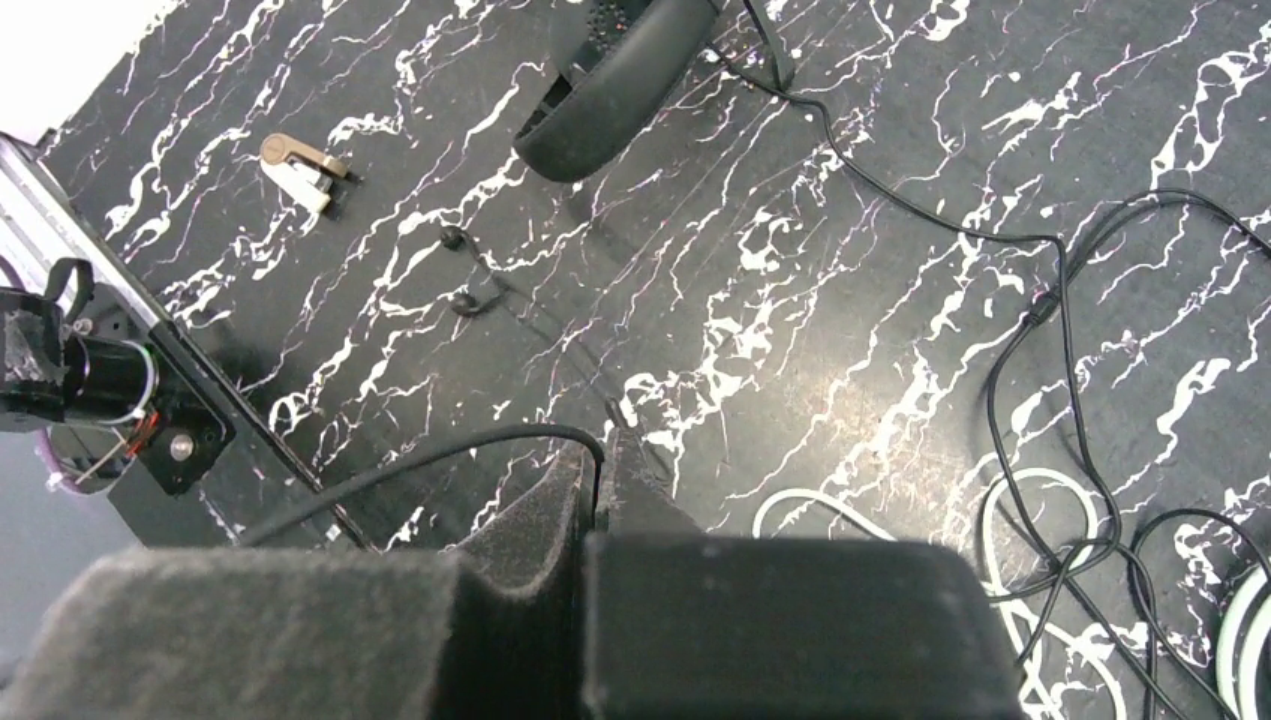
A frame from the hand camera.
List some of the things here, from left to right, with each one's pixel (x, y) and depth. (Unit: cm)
beige clip: [281, 147]; 48.9 cm
black earphones: [453, 237]; 46.9 cm
black headset: [618, 62]; 31.6 cm
white cable: [1232, 620]; 32.6 cm

